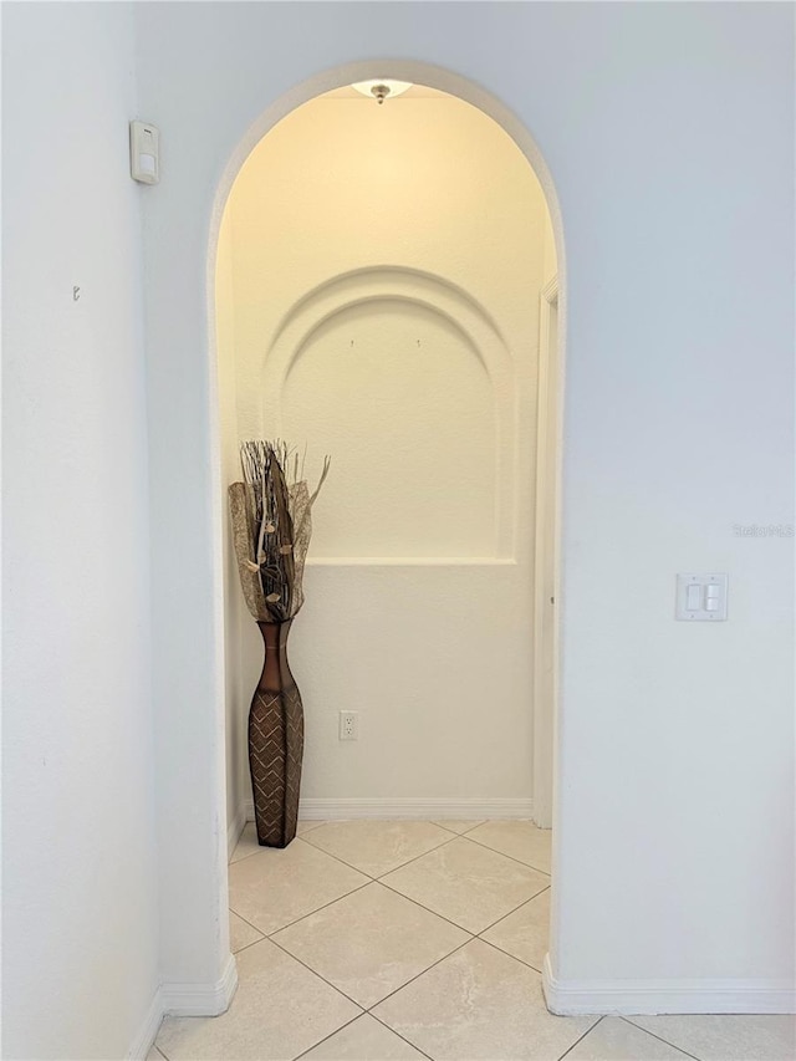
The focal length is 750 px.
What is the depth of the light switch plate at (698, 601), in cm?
180.6
